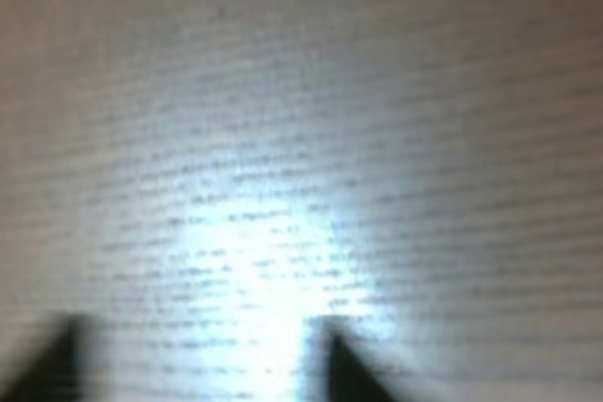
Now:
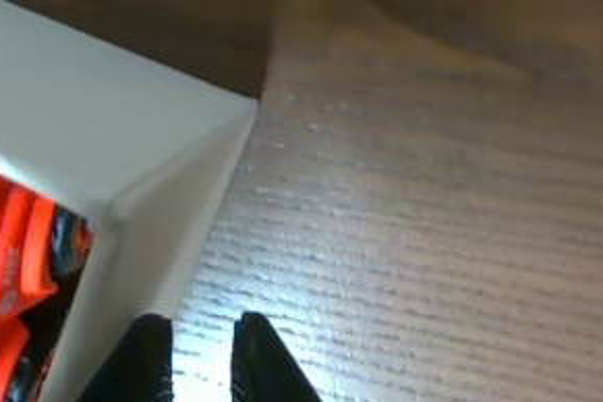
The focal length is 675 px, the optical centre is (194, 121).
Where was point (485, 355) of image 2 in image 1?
[27, 119]
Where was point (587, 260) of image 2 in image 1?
[47, 21]
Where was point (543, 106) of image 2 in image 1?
out of view
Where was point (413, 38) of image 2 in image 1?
out of view
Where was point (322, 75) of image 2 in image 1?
out of view
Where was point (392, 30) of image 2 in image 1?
out of view
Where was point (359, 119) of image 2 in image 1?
out of view
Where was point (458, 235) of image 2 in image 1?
out of view
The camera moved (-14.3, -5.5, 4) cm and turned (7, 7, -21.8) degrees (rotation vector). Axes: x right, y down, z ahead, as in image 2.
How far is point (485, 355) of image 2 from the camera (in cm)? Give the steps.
Same point in image 1: (27, 119)
Lens distortion: small
Corrected for the turn = (27, 119) rotated by (-7, -7, 21.8) degrees = (-65, 121)
Shift in x = -65 - 485 = -550 px
Pixels from centre = -65 - 194 = -259 px
Depth = (focal length * move right - pixels from centre * move ahead) / shift = (675 * (-14.3) - (-259) * 4) / (-550) = (-9652.5 - (-1036)) / (-550) = -8616.5 / (-550) = 15.7 cm
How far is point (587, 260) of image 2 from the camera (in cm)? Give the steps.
Same point in image 1: (47, 21)
Lens distortion: small
Corrected for the turn = (47, 21) rotated by (-7, -7, 21.8) degrees = (-4, 37)
Shift in x = -4 - 587 = -591 px
Pixels from centre = -4 - 194 = -198 px
Depth = (focal length * move right - pixels from centre * move ahead) / shift = (675 * (-14.3) - (-198) * 4) / (-591) = (-9652.5 - (-792)) / (-591) = -8860.5 / (-591) = 15.0 cm
